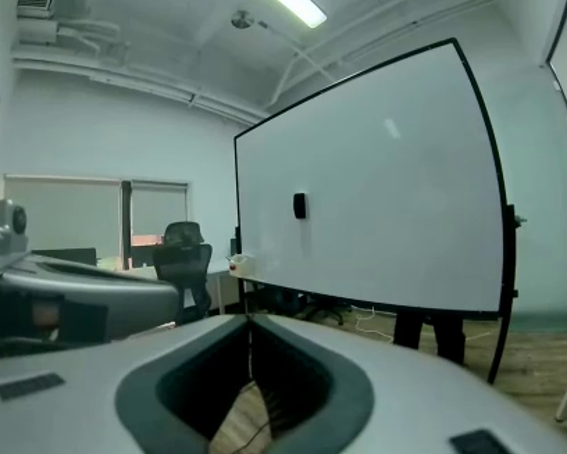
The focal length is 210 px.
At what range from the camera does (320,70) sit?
2185 mm

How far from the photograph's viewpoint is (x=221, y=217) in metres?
2.80

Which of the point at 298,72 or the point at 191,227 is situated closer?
the point at 191,227

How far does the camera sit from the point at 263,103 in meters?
3.03

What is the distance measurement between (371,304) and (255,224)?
674 mm

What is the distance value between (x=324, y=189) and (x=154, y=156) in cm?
224.7

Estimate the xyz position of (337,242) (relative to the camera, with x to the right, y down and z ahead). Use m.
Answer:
(0.209, 0.060, 0.827)

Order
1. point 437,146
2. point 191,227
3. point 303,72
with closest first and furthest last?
point 437,146, point 191,227, point 303,72

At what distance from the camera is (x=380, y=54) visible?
6.827ft

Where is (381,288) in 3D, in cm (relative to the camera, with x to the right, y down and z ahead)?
(34.9, 21.6, 72.2)

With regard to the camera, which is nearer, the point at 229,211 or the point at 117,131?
the point at 117,131

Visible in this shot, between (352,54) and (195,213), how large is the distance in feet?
9.63

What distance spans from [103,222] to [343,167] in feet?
7.88

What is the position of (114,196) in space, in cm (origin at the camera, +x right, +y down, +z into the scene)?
(-186.0, -32.2, 185.5)

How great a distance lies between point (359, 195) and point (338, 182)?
0.10m

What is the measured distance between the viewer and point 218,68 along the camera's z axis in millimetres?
2389

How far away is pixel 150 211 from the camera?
2.16 m

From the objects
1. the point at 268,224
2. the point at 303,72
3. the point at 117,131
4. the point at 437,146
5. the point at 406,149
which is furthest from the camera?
the point at 303,72

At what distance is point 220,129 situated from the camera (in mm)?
2759

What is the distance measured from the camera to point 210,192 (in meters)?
2.68

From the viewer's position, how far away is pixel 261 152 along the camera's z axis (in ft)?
3.46

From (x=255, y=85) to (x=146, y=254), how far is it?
294.3cm

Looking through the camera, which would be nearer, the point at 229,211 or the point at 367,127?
the point at 367,127
